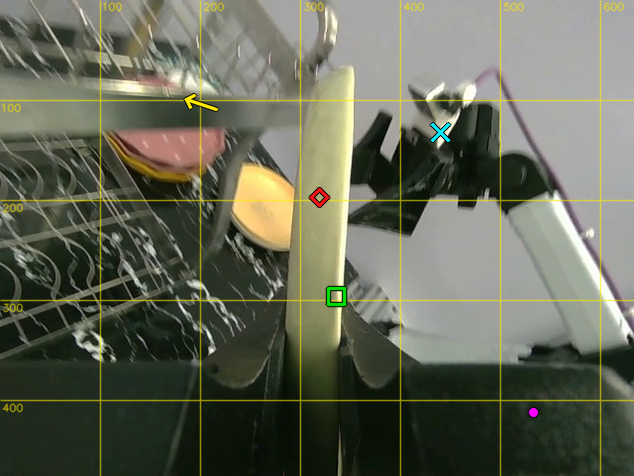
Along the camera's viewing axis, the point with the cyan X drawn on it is 44.1 cm out.
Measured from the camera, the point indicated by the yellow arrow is 21.0 cm away.
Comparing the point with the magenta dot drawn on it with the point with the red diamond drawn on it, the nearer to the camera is the point with the magenta dot drawn on it.
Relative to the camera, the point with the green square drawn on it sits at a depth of 9.6 cm.
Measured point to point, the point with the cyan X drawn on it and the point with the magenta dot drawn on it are 44.9 cm apart.
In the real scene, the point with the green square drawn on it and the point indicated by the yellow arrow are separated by 16.5 cm, point to point.
